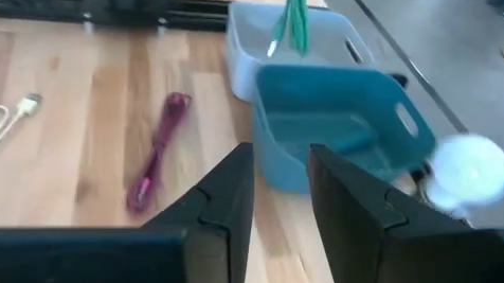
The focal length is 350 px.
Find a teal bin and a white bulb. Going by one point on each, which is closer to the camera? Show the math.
Teal bin: at (344, 108), depth ≈ 48.8 cm
White bulb: at (471, 180), depth ≈ 28.0 cm
Compare the depths: 28.0 < 48.8
Closer: white bulb
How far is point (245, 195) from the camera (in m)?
0.077
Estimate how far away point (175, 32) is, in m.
0.555
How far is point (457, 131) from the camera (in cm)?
196.9
